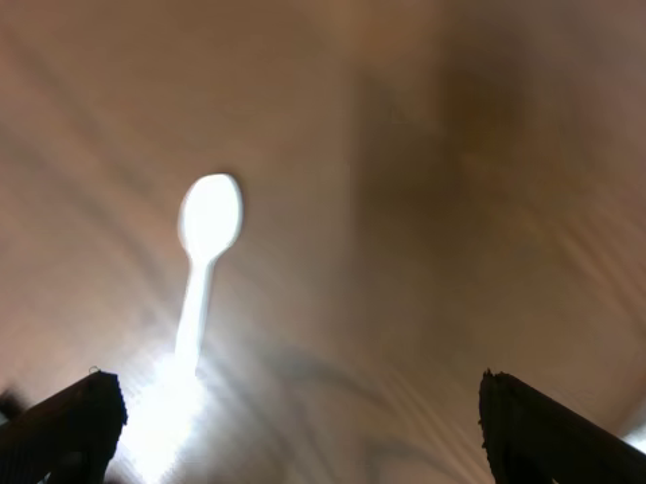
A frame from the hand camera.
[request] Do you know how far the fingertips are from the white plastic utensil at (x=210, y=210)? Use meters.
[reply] 0.257
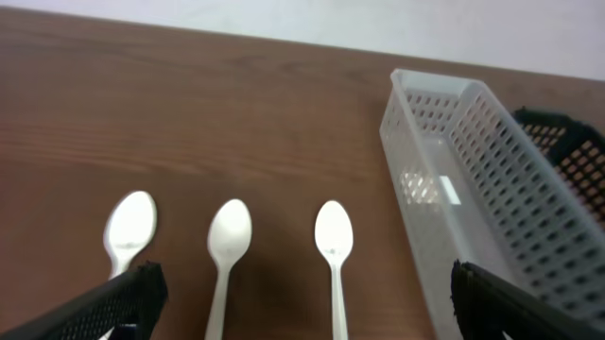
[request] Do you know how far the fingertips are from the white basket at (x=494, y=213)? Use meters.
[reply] 0.327
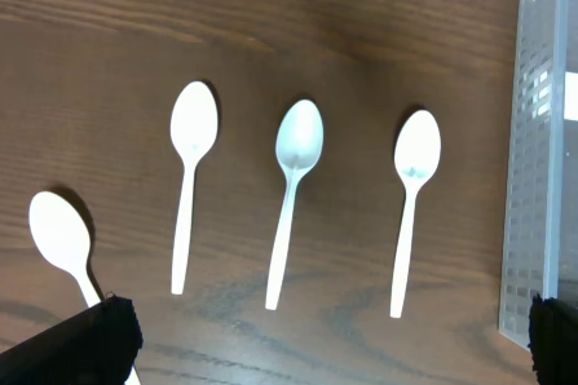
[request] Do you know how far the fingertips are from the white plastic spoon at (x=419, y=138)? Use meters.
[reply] 0.269
